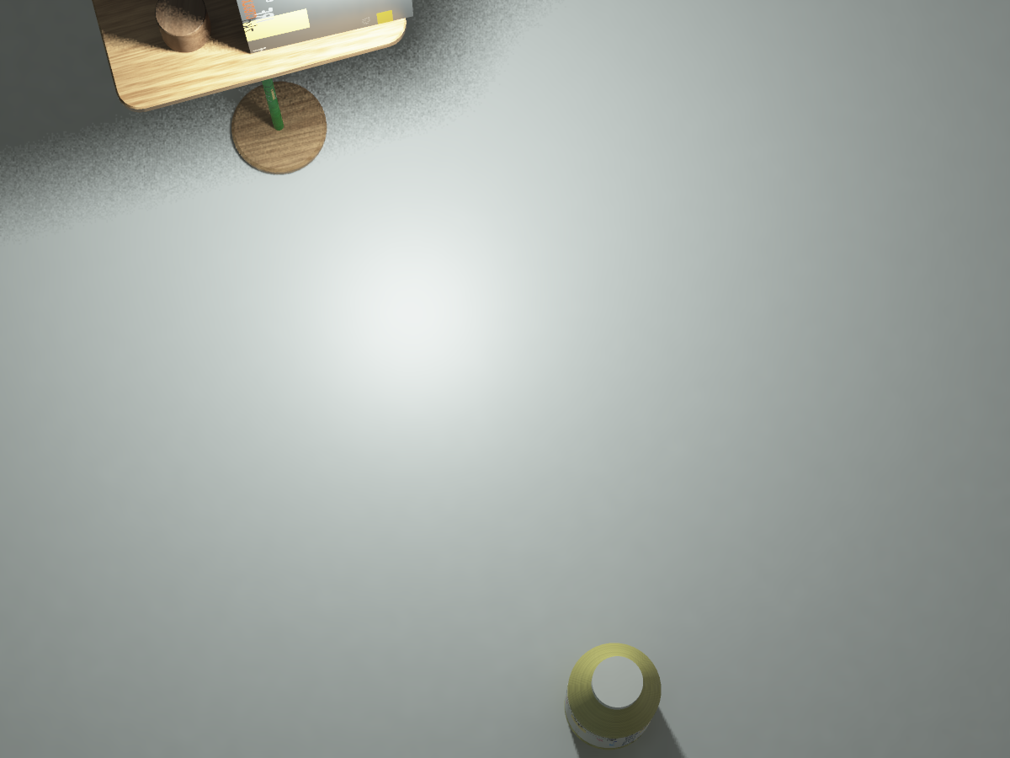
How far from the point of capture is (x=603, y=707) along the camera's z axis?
5.408ft

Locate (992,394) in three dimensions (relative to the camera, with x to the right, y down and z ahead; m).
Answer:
(0.317, 0.010, 1.815)

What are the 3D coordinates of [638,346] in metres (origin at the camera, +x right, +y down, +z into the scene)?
(0.087, -0.021, 1.821)

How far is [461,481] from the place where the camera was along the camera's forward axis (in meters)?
1.80

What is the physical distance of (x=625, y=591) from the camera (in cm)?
178.7

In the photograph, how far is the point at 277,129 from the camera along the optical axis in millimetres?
1841

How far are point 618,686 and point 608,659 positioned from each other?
0.02 metres

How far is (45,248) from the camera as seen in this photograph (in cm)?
183.5

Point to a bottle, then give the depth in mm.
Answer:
(612, 696), 1631 mm

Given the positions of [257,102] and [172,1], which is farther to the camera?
[257,102]

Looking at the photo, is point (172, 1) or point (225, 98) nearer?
point (172, 1)

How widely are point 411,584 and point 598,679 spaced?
198 mm

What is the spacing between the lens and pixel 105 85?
1.86 m

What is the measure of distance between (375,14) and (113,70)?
0.15 m

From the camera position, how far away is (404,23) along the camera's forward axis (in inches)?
63.49

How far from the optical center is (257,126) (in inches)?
72.61

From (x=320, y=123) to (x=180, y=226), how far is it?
0.11m
